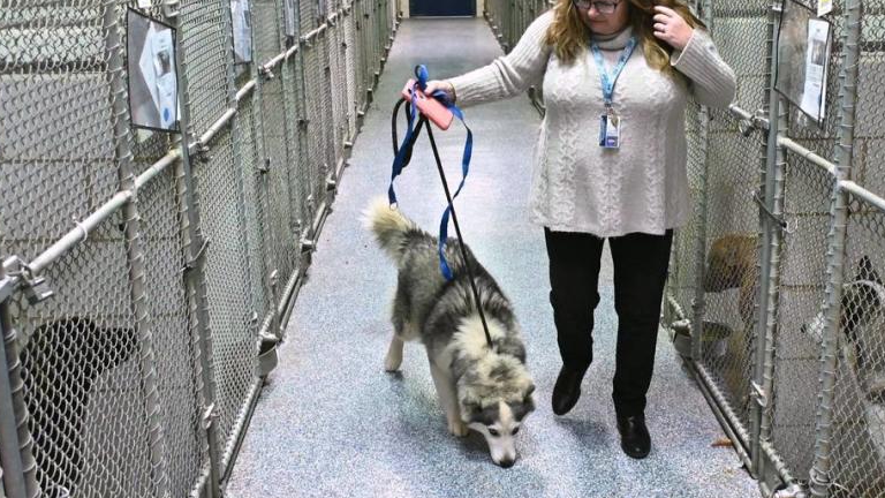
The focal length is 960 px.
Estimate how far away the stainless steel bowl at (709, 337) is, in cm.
381.8
